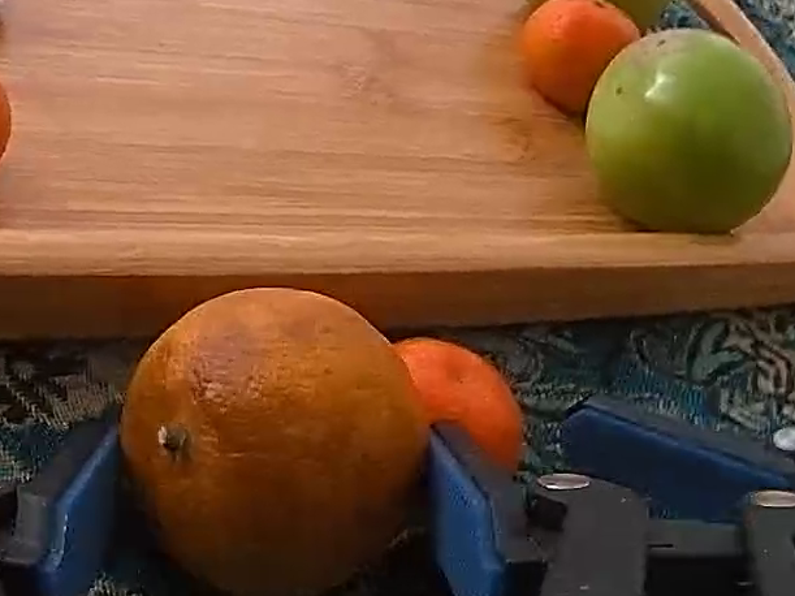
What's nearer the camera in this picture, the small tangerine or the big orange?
the big orange
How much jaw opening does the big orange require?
46 mm
